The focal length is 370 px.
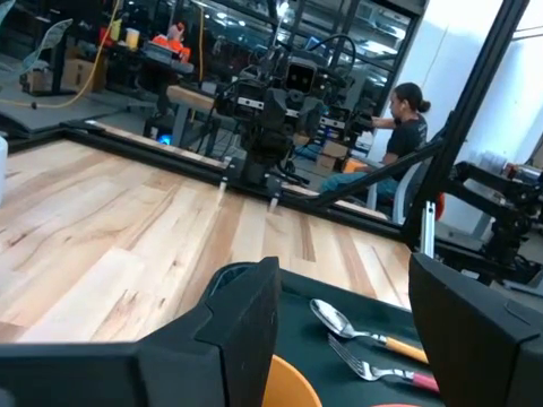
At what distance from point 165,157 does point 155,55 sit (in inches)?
140.34

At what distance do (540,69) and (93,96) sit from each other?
215.32 inches

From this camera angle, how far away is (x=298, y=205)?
0.790 metres

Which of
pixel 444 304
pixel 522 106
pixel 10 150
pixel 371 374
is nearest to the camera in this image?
pixel 444 304

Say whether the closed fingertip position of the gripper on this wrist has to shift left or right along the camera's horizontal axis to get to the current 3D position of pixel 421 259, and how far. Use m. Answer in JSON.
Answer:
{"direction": "right", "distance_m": 0.020}

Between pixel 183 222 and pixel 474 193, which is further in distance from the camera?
pixel 474 193

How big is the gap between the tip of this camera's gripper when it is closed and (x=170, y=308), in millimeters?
306

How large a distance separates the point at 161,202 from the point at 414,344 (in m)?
0.429

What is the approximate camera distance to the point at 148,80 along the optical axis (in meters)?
4.363

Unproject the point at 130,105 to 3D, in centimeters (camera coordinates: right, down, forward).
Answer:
(-169.1, -118.7, 463.0)

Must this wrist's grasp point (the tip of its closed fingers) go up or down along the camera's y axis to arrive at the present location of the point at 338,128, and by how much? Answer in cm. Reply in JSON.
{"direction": "up", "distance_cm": 14.3}

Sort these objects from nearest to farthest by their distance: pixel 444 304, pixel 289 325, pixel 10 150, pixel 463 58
pixel 444 304 → pixel 289 325 → pixel 10 150 → pixel 463 58

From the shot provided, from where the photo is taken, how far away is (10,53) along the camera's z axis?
4.361m

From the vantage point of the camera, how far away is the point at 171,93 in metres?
2.023

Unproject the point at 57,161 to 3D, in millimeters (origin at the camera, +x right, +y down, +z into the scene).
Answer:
(-346, -69, 631)

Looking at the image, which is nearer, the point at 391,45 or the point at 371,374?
the point at 371,374

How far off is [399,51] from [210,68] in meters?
2.509

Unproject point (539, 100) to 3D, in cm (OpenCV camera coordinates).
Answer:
(324.9, -126.2, 412.8)

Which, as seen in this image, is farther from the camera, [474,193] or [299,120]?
[474,193]

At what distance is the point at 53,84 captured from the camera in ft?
14.008

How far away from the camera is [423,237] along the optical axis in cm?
75.1

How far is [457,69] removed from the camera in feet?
15.163

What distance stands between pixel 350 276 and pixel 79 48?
15.568 feet

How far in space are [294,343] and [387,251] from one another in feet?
1.340

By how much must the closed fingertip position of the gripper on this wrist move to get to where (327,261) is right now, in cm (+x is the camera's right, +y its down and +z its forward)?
(7.1, 7.5, 48.5)

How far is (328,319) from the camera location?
0.405 m

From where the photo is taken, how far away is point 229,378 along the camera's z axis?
0.062 metres
